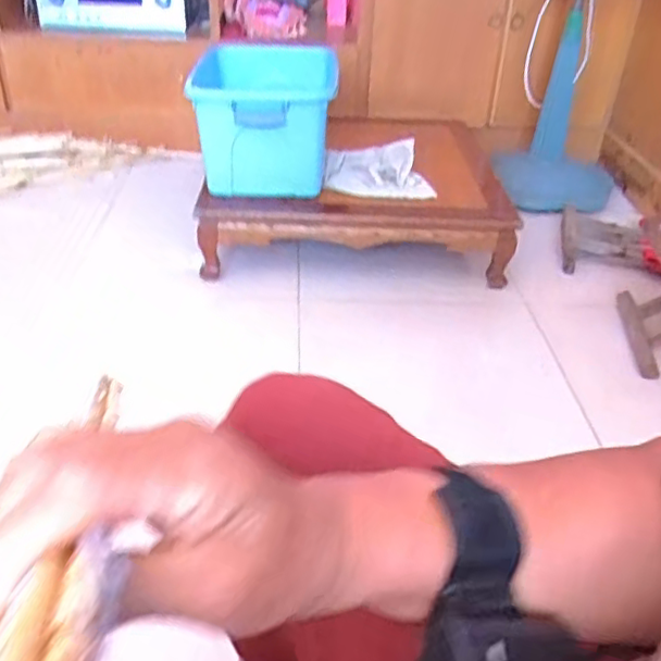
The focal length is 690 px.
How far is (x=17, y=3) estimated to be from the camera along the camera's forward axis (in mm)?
1940

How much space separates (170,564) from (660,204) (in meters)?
1.84

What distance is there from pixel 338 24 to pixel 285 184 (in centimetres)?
111.4

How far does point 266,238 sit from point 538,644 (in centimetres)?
124.3

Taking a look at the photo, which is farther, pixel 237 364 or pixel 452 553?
pixel 237 364

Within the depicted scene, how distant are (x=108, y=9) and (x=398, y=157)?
1.08 metres

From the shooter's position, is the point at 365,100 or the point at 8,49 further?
the point at 365,100

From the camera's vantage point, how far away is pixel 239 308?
149.8cm

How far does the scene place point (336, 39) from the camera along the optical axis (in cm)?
239.5

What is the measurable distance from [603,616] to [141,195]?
6.077ft

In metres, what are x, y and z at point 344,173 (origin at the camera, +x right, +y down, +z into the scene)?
(0.031, -0.364, 1.589)

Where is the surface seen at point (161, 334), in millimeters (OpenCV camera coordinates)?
(-373, 8, 1516)

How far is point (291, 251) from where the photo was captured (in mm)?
1470

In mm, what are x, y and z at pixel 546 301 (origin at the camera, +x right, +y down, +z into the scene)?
(488, -65, 1553)

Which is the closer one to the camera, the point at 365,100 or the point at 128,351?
the point at 128,351

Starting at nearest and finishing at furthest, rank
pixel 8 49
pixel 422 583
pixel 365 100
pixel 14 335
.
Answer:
pixel 422 583 → pixel 14 335 → pixel 8 49 → pixel 365 100

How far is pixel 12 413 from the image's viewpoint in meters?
1.15

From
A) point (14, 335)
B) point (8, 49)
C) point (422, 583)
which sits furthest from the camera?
point (8, 49)

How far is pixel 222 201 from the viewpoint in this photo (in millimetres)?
1491

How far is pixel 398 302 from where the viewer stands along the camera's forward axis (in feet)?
4.83

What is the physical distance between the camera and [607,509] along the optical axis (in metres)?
0.30

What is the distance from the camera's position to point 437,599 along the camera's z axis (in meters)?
0.28

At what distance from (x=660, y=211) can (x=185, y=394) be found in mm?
1282
